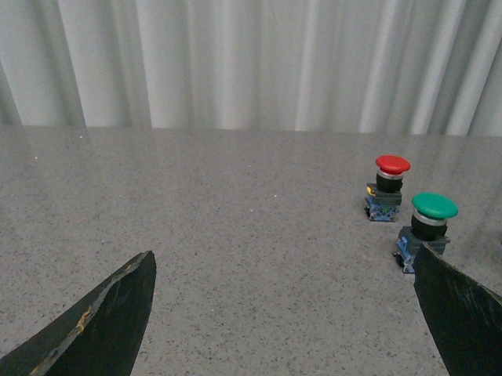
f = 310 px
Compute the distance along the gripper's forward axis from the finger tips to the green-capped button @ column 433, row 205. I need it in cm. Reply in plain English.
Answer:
Ignoring sideways offset, the green-capped button @ column 433, row 205 is ahead of the fingertips along the gripper's axis by 15.8 cm.
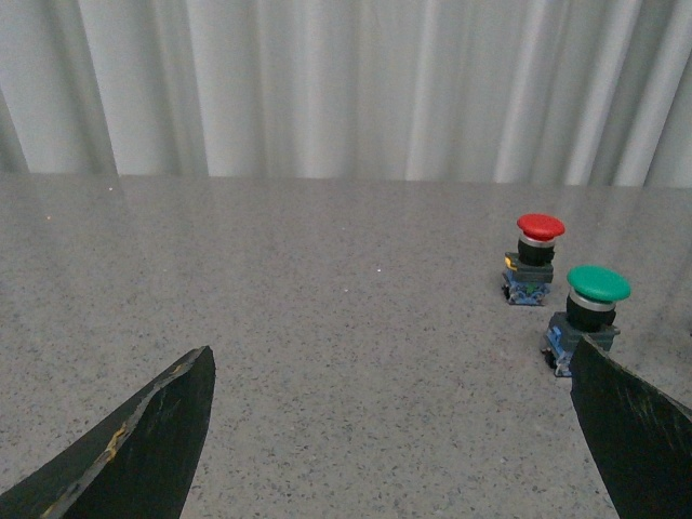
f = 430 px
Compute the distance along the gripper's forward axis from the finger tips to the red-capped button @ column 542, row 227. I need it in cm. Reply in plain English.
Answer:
Ignoring sideways offset, the red-capped button @ column 542, row 227 is ahead of the fingertips along the gripper's axis by 24.2 cm.
